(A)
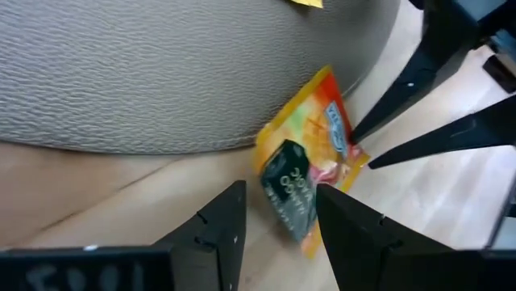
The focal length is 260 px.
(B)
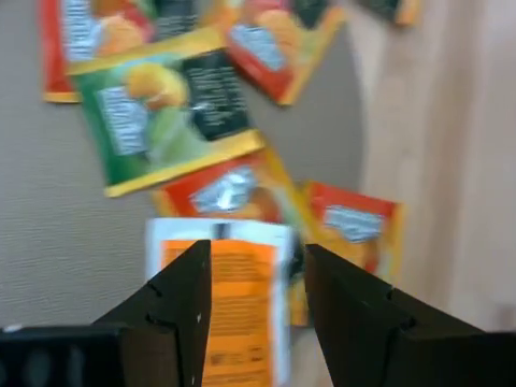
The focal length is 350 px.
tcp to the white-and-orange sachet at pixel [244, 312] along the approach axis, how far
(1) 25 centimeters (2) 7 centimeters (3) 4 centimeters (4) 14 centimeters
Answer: 3
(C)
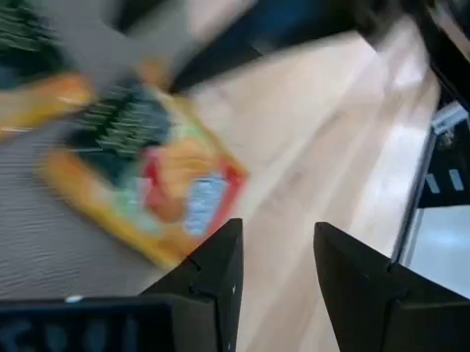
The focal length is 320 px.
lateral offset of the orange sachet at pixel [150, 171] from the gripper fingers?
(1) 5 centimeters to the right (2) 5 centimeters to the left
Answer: 2
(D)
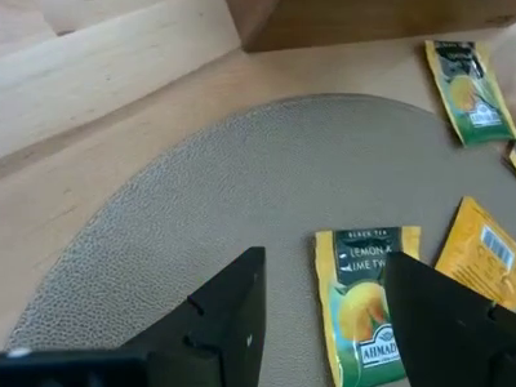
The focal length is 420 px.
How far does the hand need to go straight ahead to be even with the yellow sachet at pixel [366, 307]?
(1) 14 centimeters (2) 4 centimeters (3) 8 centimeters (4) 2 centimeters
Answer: 3
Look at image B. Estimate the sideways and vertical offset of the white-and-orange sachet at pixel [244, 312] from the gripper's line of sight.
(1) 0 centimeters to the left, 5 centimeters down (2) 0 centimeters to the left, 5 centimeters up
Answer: 1
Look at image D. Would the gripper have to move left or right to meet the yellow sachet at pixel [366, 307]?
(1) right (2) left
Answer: 1
